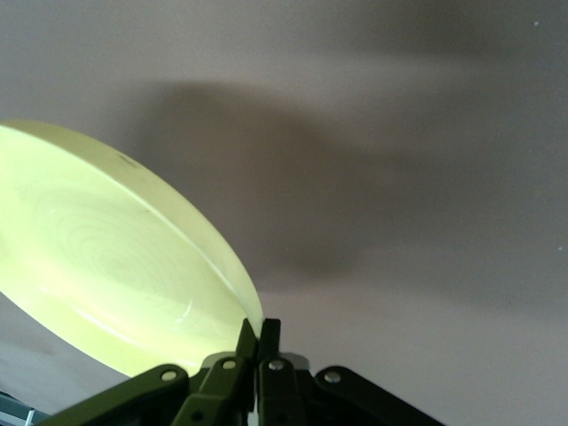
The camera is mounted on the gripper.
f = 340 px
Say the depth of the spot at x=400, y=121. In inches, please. 7.7
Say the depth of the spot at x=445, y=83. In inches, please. 7.0
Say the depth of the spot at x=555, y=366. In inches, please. 10.5
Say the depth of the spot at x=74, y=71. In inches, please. 9.4
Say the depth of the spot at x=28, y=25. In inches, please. 9.1
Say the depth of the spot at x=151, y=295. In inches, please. 7.5
